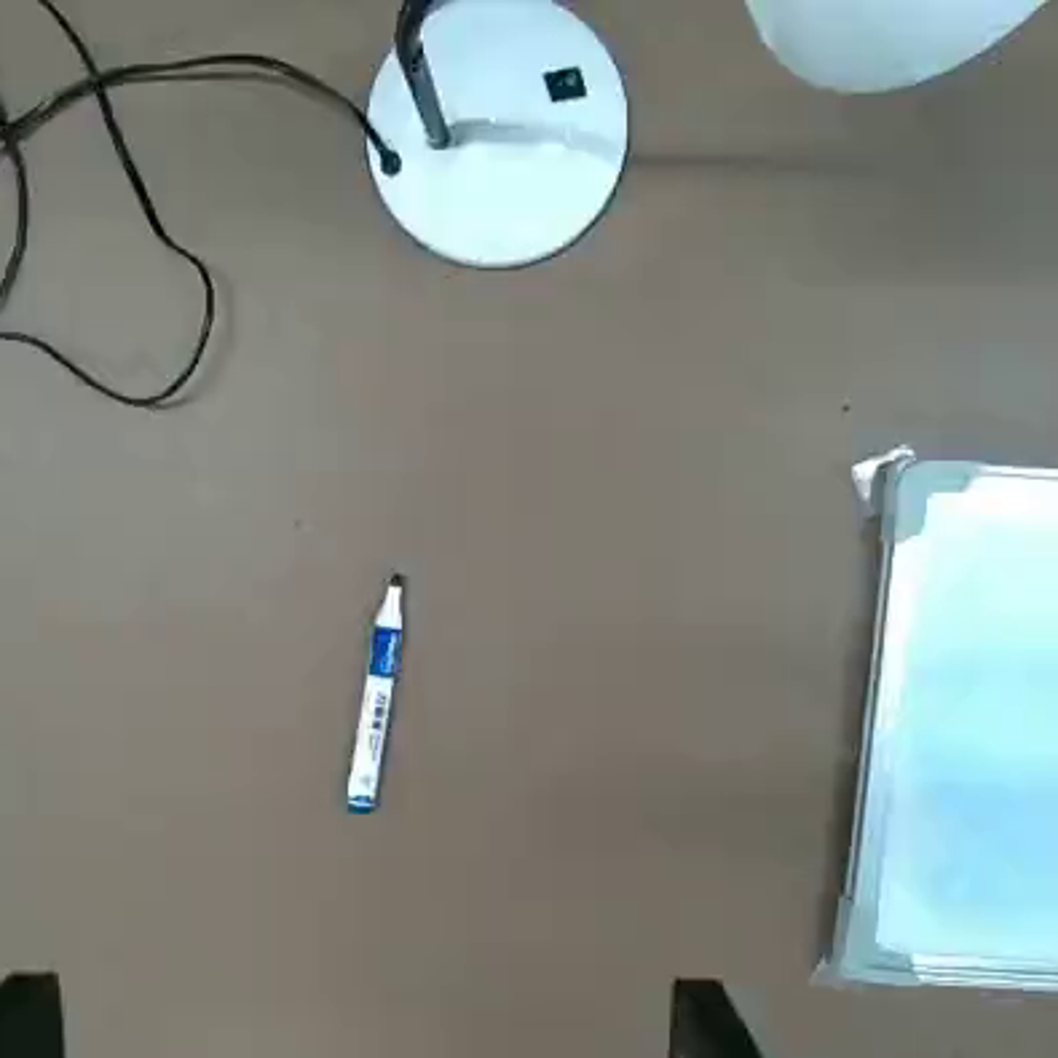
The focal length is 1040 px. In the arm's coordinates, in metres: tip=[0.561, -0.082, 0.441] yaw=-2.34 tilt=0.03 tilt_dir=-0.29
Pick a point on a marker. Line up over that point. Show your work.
Marker: pixel (389, 622)
Spot straight below the gripper: (438, 672)
Error right in the picture: about -0.027 m
Error up in the picture: about 0.029 m
Picture right, in the arm's axes = (cos(yaw), sin(yaw)) = (cos(-2.34), sin(-2.34)) = (-0.696, -0.718)
Picture up, in the arm's axes = (-sin(yaw), cos(yaw)) = (0.718, -0.696)
Move = error right * picture right + error up * picture up = -0.027 * (-0.696, -0.718) + 0.029 * (0.718, -0.696) = (0.040, -0.001) m
New position = tip + move = (0.561, -0.082) + (0.040, -0.001) = (0.601, -0.083) m
Length of the move = sqrt(0.040^2 + (-0.001)^2) = 0.040 m
Lined up already (within 0.02 m)? 0.040 >= 0.02, so no
